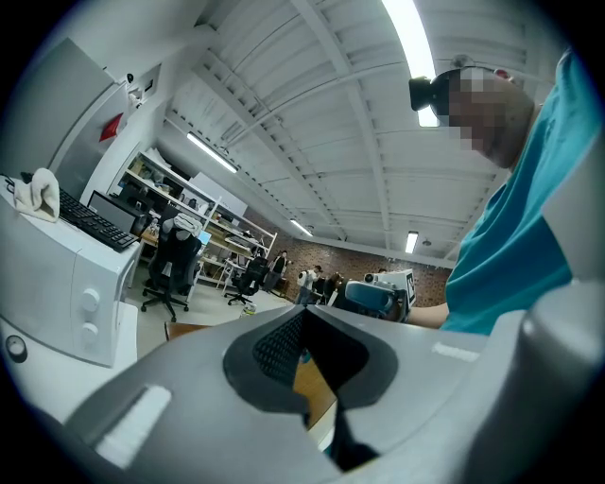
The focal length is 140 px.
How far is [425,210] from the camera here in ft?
8.449

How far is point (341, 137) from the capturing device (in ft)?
6.412

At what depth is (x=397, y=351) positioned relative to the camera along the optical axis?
0.048 meters

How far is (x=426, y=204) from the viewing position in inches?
96.22

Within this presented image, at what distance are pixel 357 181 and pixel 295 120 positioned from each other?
62.73 inches

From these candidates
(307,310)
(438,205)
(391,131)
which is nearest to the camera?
(307,310)

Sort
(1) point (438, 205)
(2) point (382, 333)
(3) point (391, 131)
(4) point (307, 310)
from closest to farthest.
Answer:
(2) point (382, 333) → (4) point (307, 310) → (3) point (391, 131) → (1) point (438, 205)

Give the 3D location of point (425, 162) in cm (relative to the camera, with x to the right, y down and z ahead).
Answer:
(187.8, -115.8, 173.9)

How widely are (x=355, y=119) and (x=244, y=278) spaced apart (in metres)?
3.337

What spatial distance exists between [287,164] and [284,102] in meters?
1.224

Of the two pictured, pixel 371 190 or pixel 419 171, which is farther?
pixel 371 190

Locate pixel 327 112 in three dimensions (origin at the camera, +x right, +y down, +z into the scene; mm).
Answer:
(284, -1733, 1657)

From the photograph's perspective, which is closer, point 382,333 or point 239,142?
point 382,333

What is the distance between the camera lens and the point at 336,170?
2611 millimetres

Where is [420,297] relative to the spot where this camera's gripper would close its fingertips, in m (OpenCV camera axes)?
(3.271, 1.767, 3.228)

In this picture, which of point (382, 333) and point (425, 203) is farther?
point (425, 203)

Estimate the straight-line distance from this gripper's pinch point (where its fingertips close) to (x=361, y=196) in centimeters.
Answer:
320.3

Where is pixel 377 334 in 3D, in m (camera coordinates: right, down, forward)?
(0.037, 0.052, 0.062)

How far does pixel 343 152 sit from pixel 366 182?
30.02 inches

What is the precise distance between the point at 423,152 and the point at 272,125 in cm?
248.9

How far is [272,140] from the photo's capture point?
236.8 centimetres

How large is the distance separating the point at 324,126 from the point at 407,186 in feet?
6.084

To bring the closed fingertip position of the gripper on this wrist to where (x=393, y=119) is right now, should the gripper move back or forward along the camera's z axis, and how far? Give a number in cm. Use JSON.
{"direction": "forward", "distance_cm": 131.5}

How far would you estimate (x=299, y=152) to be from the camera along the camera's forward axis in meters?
2.498

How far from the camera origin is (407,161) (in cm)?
188.9

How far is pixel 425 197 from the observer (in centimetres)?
230.0

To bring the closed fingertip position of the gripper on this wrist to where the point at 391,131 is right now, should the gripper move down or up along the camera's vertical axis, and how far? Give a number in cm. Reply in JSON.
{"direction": "up", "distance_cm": 152.5}
